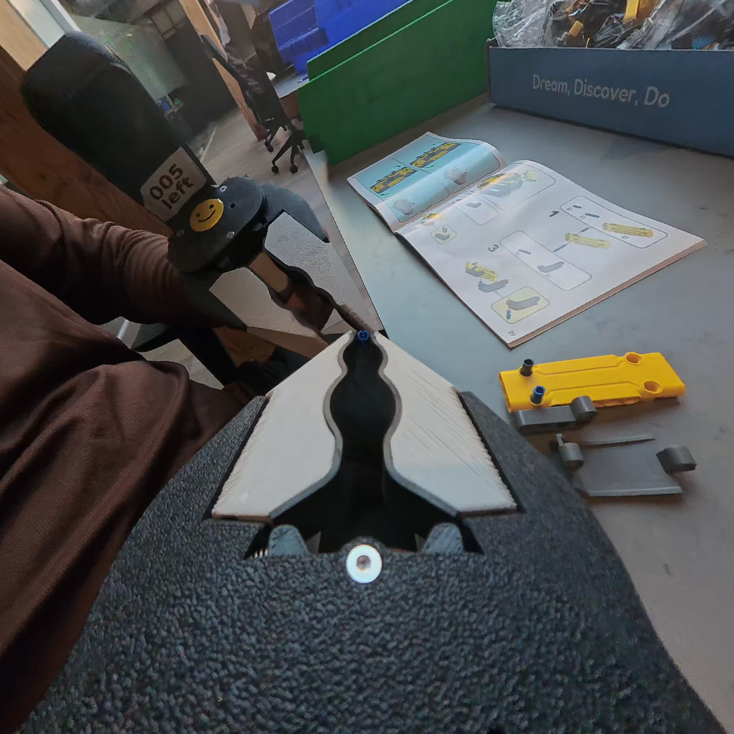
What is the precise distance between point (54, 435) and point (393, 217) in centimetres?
32.1

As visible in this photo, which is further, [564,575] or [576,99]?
[576,99]

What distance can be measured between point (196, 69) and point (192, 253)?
6752 mm

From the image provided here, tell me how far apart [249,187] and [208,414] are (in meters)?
0.191

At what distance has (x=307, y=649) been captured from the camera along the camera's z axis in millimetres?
42

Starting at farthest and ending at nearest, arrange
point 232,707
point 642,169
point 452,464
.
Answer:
1. point 642,169
2. point 452,464
3. point 232,707

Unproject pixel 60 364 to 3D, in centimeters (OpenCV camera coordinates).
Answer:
(-22.3, -0.2, 22.5)

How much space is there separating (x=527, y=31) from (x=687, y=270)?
0.352 meters

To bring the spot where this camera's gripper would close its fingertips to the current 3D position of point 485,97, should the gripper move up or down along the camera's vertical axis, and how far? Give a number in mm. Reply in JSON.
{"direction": "up", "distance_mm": 354}

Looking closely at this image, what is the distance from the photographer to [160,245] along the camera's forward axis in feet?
1.010

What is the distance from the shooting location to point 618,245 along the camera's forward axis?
0.652 ft

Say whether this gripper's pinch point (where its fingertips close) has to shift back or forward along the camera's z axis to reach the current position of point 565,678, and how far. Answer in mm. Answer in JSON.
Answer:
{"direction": "back", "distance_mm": 113}

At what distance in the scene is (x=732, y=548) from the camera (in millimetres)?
108

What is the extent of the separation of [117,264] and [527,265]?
37.8 centimetres

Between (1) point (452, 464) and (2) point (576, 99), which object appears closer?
(1) point (452, 464)

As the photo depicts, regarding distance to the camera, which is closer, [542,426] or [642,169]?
[542,426]

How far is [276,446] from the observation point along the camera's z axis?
0.078 metres

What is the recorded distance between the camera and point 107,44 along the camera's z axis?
381.0 cm

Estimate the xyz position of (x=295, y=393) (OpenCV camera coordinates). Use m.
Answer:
(-0.022, 0.008, 0.097)

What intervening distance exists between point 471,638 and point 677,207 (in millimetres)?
284

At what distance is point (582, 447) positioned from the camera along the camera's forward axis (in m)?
0.142

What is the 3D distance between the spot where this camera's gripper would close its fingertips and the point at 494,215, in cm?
18.2

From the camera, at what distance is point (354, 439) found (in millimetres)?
182

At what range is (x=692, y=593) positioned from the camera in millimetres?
106

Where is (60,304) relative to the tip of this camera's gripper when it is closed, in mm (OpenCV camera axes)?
(-251, -38, 100)

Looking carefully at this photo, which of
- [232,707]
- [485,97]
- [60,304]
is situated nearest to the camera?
[232,707]

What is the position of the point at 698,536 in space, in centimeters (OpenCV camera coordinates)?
(12.2, 6.2, 11.3)
